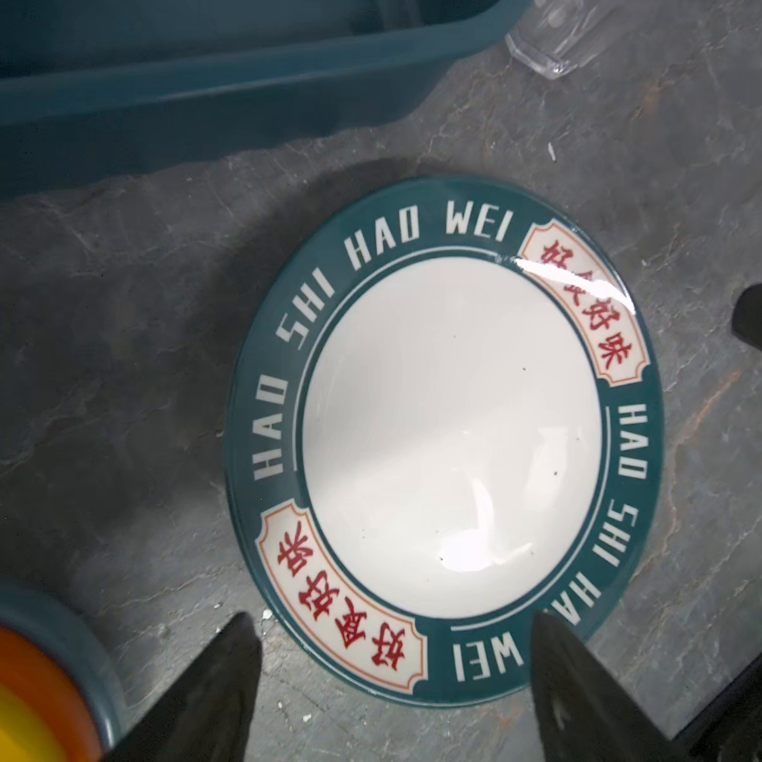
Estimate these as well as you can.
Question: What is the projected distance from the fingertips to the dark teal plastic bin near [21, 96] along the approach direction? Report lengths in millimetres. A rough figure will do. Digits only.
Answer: 43

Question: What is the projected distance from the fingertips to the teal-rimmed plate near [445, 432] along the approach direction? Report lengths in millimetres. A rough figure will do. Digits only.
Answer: 101

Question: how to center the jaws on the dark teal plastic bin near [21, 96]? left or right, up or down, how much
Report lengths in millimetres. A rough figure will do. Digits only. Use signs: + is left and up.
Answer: [+76, +99]

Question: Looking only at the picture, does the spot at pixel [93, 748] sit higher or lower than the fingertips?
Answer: lower

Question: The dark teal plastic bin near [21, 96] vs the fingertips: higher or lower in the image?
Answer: higher

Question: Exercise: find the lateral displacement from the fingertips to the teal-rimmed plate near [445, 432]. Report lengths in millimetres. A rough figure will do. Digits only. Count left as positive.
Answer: -25

